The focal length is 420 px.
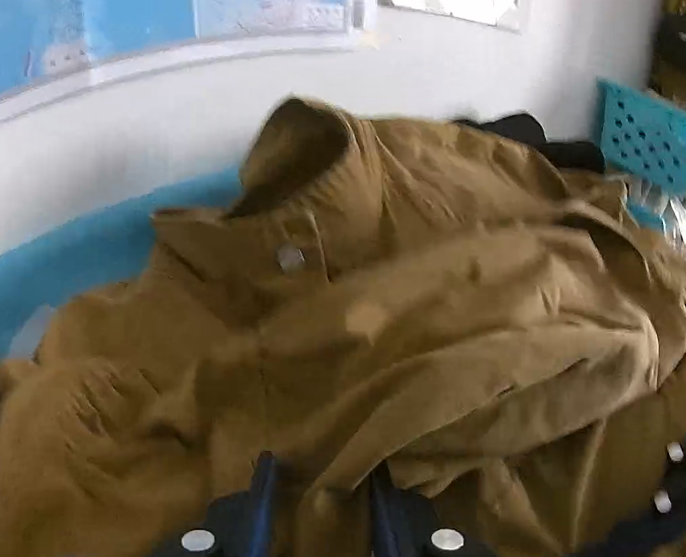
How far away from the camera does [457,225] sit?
0.232 metres

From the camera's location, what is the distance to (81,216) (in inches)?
9.95

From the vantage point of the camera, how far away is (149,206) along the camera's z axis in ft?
0.897

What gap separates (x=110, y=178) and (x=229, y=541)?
26.9 centimetres

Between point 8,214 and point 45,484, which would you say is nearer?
point 45,484

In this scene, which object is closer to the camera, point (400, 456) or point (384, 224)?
point (400, 456)

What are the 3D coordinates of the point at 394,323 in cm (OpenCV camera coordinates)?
(1.8, 1.5, 14.5)

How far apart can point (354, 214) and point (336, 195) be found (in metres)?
0.014

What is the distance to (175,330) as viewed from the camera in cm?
18.8

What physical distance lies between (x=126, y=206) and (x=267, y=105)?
0.448 ft

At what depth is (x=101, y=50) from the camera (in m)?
0.210

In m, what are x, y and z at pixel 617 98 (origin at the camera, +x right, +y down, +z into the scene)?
(0.511, -0.363, 0.604)

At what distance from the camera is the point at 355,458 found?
99mm

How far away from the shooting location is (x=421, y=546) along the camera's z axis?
69mm

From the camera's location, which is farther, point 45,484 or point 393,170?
point 393,170

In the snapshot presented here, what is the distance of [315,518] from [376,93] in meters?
0.370

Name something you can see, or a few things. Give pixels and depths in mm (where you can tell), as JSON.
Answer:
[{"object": "black garment", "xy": [531, 130], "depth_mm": 431}, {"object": "turquoise basket", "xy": [647, 137]}, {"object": "blue bed sheet", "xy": [78, 258], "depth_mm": 247}, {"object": "mustard-brown jacket", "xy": [450, 313]}]

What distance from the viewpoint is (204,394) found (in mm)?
141
